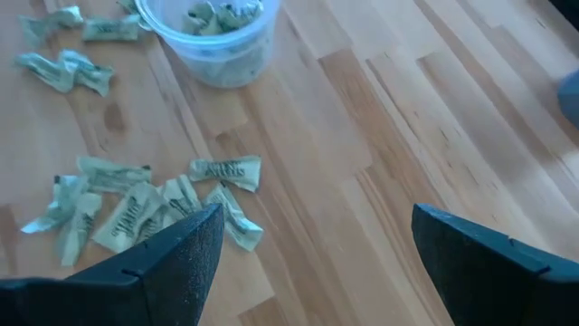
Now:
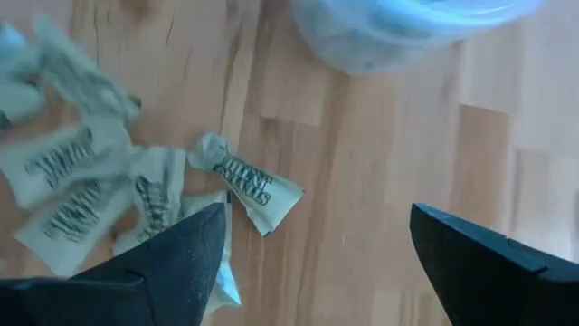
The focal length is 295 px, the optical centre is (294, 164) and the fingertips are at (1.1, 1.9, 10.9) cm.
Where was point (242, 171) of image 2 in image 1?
[221, 166]
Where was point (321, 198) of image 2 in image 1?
[273, 154]
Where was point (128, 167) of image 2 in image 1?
[161, 199]
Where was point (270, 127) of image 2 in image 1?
[222, 138]
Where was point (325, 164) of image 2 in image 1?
[263, 136]
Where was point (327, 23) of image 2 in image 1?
[212, 68]
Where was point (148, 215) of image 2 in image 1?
[186, 216]
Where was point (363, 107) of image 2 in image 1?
[265, 96]
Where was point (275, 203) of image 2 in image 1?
[249, 170]
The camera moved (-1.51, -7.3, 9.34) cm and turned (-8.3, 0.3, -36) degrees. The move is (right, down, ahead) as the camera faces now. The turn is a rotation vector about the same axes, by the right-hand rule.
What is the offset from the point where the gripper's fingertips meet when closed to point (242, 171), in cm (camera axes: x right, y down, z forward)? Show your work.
Match in image 1: (221, 166)
Lens distortion: small
Corrected for the turn = (221, 166) rotated by (8.3, -0.3, 36) degrees = (244, 81)
Parallax in y = 81 - 171 = -90 px
Pixels from centre = 81 - 164 = -83 px
Depth = (focal length * move down - pixels from centre * move ahead) / parallax = (295 * (-7.3) - (-83) * 9.34) / (-90) = (-2153.5 - (-775.22)) / (-90) = -1378.28 / (-90) = 15.3 cm
Right of the camera = (x - centre x) * depth / focal length = (242 - 294) * 15.3 / 295 = -2.7 cm
Down from the camera = (y - centre y) * depth / focal length = (171 - 164) * 15.3 / 295 = 0.4 cm
Offset = (right, down, depth) - fingertips = (-2.7, 0.4, 15.3) - (1.1, 1.9, 10.9) = (-3.8, -1.5, 4.4) cm
Is that point where the fingertips would close? no
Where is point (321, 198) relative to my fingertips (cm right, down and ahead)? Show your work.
Match in image 1: (273, 154)
Lens distortion: small
Corrected for the turn = (273, 154) rotated by (8.3, -0.3, 36) degrees = (294, 102)
Parallax in y = 102 - 198 = -96 px
Pixels from centre = 102 - 164 = -62 px
Depth = (focal length * move down - pixels from centre * move ahead) / parallax = (295 * (-7.3) - (-62) * 9.34) / (-96) = (-2153.5 - (-579.08)) / (-96) = -1574.42 / (-96) = 16.4 cm
Right of the camera = (x - centre x) * depth / focal length = (321 - 294) * 16.4 / 295 = 1.5 cm
Down from the camera = (y - centre y) * depth / focal length = (198 - 164) * 16.4 / 295 = 1.9 cm
Offset = (right, down, depth) - fingertips = (1.5, 1.9, 16.4) - (1.1, 1.9, 10.9) = (0.4, 0.0, 5.5) cm
Is that point where the fingertips would close? no
